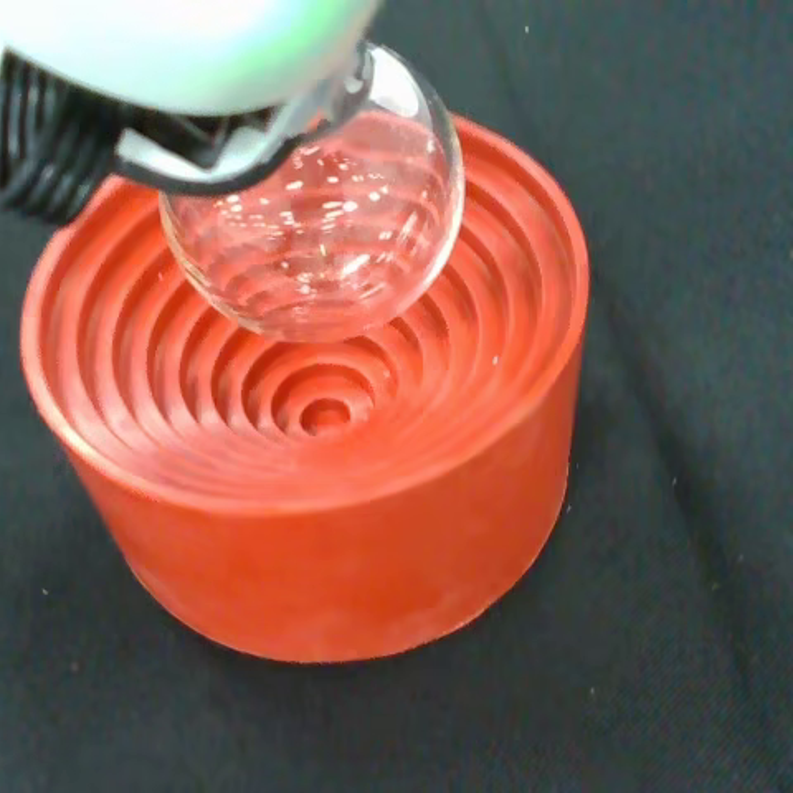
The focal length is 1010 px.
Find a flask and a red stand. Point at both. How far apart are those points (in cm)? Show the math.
Flask: pixel (314, 223), depth ~ 15.0 cm
Red stand: pixel (314, 479), depth ~ 15.3 cm
Difference across the image ~ 3.8 cm
Depth difference = 15.3 - 15.0 = 0.3 cm
Total distance = sqrt(difference across the image**2 + depth difference**2) = sqrt(3.8**2 + 0.3**2) = 3.8 cm
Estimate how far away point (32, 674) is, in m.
0.187
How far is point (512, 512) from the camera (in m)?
0.163
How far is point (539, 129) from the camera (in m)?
0.250
